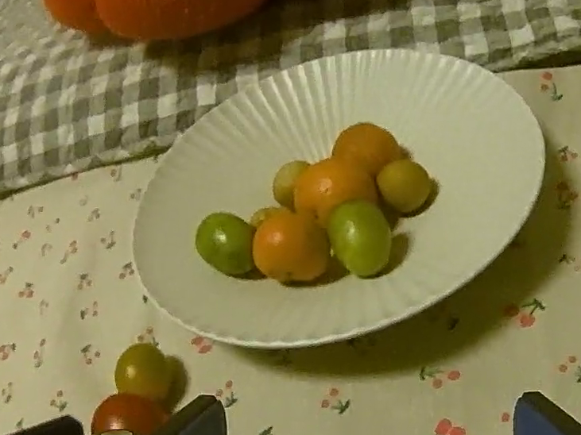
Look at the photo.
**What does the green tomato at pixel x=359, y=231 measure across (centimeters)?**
about 2.7 cm

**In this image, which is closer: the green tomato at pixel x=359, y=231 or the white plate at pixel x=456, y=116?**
the green tomato

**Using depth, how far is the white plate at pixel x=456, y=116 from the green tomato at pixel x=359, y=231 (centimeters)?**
about 10.0 cm

